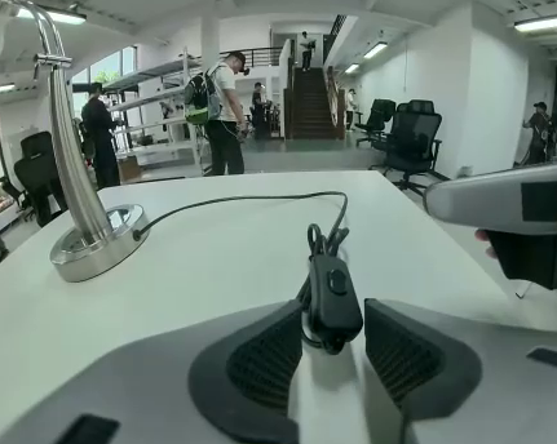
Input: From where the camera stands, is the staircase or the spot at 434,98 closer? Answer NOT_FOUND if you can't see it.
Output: the spot at 434,98
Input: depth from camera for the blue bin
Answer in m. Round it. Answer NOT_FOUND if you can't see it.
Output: NOT_FOUND
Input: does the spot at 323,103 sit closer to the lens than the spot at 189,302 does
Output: no
